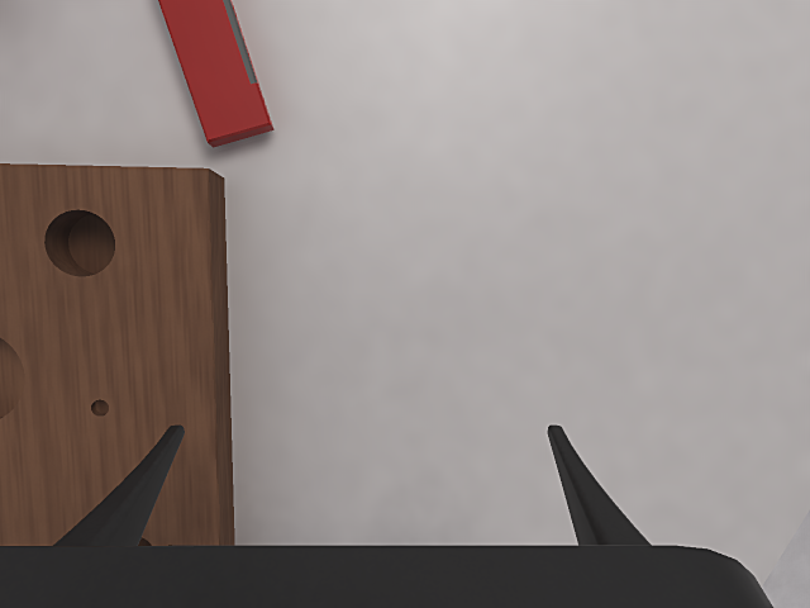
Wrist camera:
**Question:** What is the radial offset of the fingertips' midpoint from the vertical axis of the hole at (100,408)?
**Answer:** roughly 9 cm

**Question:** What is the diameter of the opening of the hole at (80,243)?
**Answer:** roughly 2 cm

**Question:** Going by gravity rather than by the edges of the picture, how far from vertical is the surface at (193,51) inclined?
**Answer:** roughly 90 deg

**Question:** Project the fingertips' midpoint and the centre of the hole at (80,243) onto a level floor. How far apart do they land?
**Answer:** roughly 11 cm

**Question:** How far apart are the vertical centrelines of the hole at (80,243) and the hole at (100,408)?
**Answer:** roughly 6 cm

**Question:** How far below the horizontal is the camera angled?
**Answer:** roughly 81 deg

